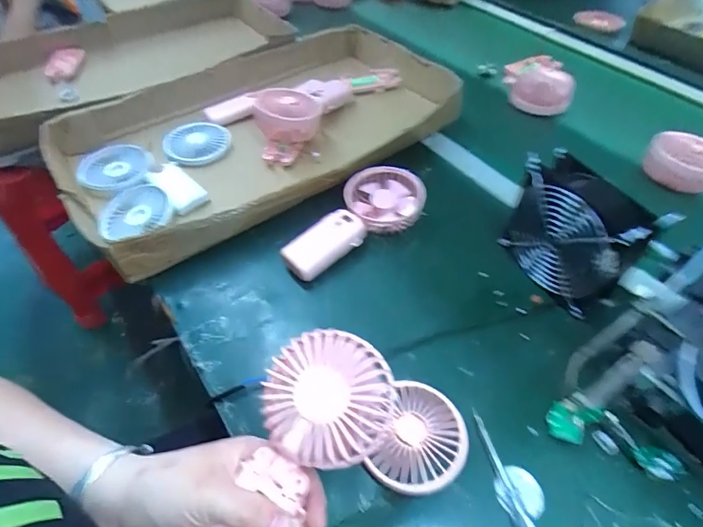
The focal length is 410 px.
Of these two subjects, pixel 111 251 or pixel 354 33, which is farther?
pixel 354 33

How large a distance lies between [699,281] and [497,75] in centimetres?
59.6

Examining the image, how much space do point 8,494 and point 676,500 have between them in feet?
1.441

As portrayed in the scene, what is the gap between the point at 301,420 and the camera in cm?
25.5

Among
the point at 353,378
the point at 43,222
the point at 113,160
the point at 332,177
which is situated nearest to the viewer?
the point at 353,378

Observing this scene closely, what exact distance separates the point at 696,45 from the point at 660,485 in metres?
0.852

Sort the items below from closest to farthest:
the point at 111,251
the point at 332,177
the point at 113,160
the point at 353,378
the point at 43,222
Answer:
the point at 353,378
the point at 111,251
the point at 332,177
the point at 113,160
the point at 43,222

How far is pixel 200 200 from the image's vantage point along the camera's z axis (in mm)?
512

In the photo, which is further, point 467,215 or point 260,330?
point 467,215

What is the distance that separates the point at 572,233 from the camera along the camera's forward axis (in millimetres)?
397

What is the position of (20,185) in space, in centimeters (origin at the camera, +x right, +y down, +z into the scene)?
(-69.0, -16.2, 85.9)

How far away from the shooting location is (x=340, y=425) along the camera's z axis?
0.254 m

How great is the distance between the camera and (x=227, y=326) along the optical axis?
417 mm

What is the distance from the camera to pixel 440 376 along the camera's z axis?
0.389 metres

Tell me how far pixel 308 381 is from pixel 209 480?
3.25 inches

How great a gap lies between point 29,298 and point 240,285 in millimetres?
1289

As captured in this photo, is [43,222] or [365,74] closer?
[365,74]

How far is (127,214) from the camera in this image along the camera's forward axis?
1.641ft

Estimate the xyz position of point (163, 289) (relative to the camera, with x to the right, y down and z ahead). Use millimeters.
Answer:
(-203, 28, 445)

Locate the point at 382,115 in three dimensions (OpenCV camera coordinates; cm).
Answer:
(5.1, -23.9, 66.3)

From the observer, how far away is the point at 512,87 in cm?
69.0

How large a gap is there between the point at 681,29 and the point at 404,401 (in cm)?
90.3

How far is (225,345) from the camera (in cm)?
40.5
